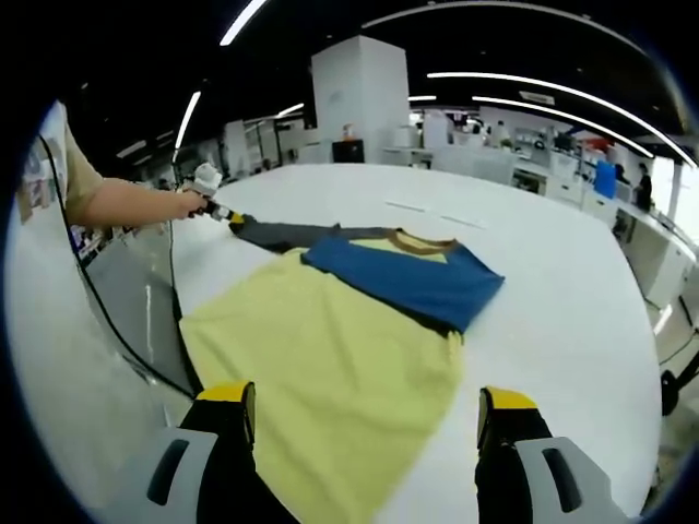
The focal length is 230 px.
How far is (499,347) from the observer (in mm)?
212

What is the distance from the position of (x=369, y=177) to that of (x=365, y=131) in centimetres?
212.5

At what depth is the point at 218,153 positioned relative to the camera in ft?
13.559

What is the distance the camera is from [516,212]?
541mm

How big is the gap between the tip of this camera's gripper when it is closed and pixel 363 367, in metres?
0.091

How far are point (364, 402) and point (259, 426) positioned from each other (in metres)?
0.100

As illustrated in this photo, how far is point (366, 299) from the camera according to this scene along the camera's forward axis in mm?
296

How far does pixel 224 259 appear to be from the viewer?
0.452 meters

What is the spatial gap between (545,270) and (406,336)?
0.295 m

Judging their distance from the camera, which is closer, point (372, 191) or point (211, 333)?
point (211, 333)

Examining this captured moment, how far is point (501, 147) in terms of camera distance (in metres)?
3.756

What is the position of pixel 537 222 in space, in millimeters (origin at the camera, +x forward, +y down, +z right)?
(479, -153, 484)

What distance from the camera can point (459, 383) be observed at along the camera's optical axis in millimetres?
185

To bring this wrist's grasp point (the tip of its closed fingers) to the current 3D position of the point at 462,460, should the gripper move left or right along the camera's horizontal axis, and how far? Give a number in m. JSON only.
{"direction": "right", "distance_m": 0.069}

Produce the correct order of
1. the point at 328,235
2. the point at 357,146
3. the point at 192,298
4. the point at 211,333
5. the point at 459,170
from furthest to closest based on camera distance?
the point at 357,146 > the point at 459,170 > the point at 328,235 > the point at 192,298 > the point at 211,333

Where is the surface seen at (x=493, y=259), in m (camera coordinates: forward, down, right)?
(0.354, -0.033, 0.231)

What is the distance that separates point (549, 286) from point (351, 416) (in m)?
0.342

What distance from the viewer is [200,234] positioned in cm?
63.5

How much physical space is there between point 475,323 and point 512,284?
0.373 feet

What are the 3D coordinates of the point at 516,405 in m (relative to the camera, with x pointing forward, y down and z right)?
(0.072, 0.055, 0.068)

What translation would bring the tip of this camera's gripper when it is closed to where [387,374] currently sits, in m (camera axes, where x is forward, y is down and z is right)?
(0.076, 0.036, 0.015)

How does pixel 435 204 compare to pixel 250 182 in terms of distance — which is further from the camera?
pixel 250 182

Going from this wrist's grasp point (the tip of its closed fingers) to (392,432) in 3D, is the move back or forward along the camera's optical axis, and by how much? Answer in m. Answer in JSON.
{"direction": "forward", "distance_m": 0.029}

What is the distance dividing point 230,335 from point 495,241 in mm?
484

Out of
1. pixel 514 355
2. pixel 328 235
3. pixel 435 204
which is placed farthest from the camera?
pixel 435 204

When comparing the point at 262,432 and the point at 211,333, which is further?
the point at 211,333

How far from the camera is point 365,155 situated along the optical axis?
2704 mm
